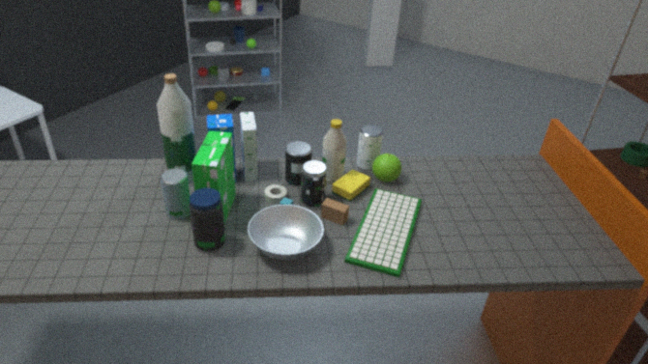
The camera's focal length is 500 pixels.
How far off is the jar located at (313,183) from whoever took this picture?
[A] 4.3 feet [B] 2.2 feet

A

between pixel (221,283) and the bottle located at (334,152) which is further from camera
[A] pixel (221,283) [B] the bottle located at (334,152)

B

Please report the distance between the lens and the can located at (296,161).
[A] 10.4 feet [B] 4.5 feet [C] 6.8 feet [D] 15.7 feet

B

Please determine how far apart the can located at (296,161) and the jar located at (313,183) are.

0.3 feet.

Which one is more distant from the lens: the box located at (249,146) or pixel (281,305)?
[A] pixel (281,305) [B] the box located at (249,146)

A

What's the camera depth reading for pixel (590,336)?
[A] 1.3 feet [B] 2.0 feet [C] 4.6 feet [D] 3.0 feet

C

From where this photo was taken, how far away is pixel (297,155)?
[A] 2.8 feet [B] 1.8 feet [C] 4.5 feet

C

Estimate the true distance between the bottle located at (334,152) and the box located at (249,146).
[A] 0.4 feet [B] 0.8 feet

B

